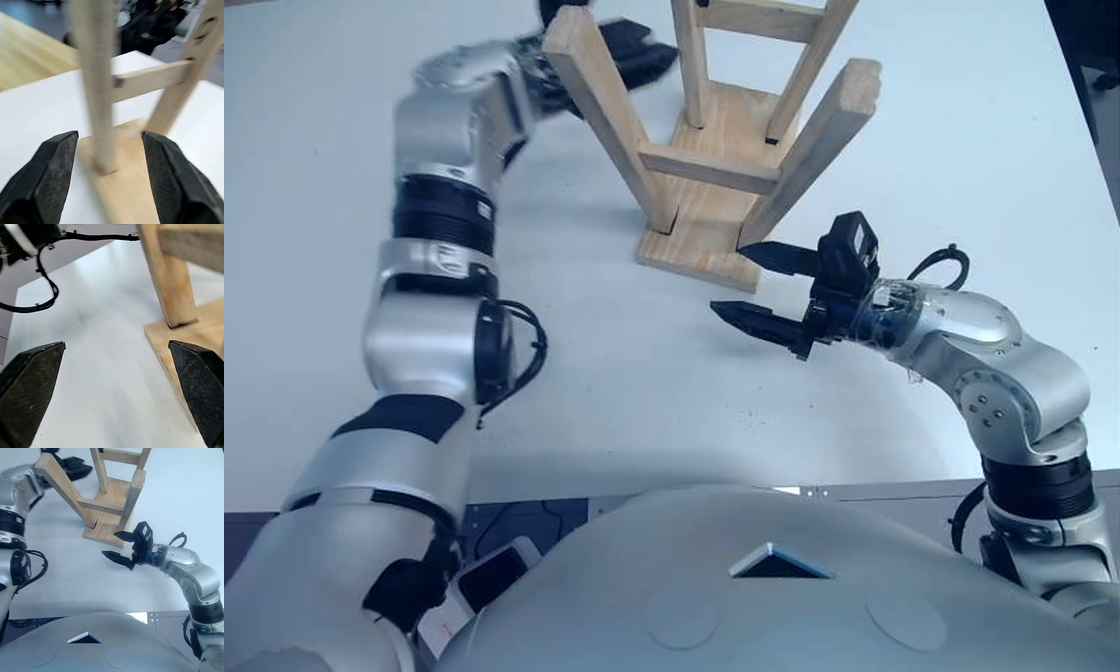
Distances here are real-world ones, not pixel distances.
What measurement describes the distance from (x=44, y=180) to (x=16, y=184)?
0.41 inches

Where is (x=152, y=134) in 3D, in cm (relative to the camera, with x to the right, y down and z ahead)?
(2.5, 1.4, 9.0)

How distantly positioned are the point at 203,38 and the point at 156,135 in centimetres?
11.9

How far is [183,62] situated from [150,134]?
0.352 ft

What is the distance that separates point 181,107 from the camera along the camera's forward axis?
0.19 meters

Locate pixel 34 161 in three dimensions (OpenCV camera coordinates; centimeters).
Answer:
(-3.2, 2.1, 5.9)

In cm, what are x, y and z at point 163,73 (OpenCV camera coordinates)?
(5.1, -3.8, 14.9)

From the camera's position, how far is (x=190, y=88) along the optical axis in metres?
0.17

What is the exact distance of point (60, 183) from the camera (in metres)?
0.07

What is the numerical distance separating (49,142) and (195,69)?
0.16 meters

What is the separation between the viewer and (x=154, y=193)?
0.08 metres

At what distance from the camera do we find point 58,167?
66 mm

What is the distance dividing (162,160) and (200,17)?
0.478 ft

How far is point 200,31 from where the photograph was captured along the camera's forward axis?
14.8cm

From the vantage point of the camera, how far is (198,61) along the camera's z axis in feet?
0.51

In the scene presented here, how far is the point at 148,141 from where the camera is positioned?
87 mm

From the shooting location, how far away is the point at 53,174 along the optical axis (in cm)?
6.1

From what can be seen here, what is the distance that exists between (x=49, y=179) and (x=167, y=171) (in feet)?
0.16
